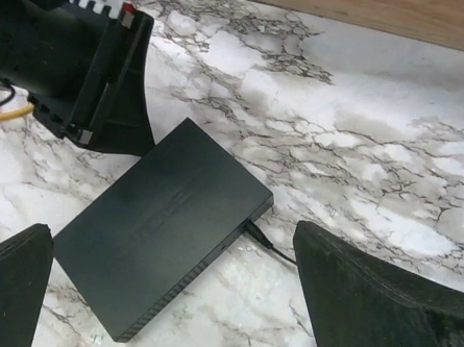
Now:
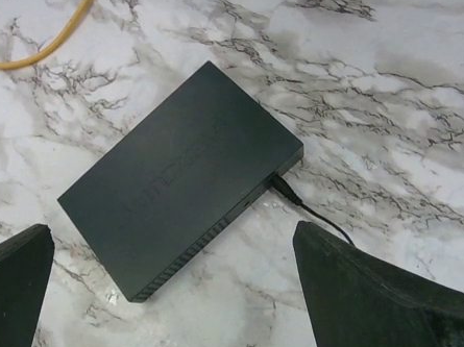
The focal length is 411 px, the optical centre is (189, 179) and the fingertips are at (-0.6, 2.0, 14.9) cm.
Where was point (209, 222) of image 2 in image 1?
[191, 264]
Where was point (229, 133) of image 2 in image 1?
[207, 183]
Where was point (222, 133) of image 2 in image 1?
[201, 183]
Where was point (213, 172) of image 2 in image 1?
[193, 218]
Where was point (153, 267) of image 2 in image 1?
[139, 306]
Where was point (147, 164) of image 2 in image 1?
[133, 210]
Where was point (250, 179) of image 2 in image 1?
[227, 225]
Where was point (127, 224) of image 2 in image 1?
[114, 266]
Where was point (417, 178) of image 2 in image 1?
[373, 224]
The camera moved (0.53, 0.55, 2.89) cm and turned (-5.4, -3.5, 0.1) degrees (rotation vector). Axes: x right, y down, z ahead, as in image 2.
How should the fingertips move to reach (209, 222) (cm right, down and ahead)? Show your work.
Same point in image 1: (191, 264)
Lens distortion: small
Without the rotation = (191, 264) rotated by (5.4, 3.5, -0.1) degrees = (216, 224)
Shift in x = 216 - 209 = 7 px, too small to triangulate
Depth ≈ 27.4 cm
Right of the camera = (x - centre x) × depth / focal length = (209 - 189) × 27.4 / 411 = 1.3 cm
Down from the camera = (y - centre y) × depth / focal length = (222 - 179) × 27.4 / 411 = 2.9 cm
From the fingertips = (right, down, depth) - fingertips = (1.3, 2.9, 27.4) - (-0.6, 2.0, 14.9) = (1.9, 0.9, 12.5) cm
Between the fingers? no
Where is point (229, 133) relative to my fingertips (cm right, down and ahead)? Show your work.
Same point in image 1: (207, 183)
Lens distortion: small
Without the rotation = (207, 183) rotated by (5.4, 3.5, -0.1) degrees = (232, 144)
Shift in y = 144 - 133 = 11 px
Pixels from centre = 144 - 179 = -35 px
Depth = (focal length × move down - pixels from centre × move ahead) / shift = (411 × 0.55 - (-35) × 2.89) / 11 = (226.05 - (-101.15)) / 11 = 327.2 / 11 = 29.7 cm
Right of the camera = (x - centre x) × depth / focal length = (229 - 189) × 29.7 / 411 = 2.9 cm
Down from the camera = (y - centre y) × depth / focal length = (133 - 179) × 29.7 / 411 = -3.3 cm
From the fingertips = (right, down, depth) - fingertips = (2.9, -3.3, 29.7) - (-0.6, 2.0, 14.9) = (3.5, -5.3, 14.8) cm
Between the fingers? no
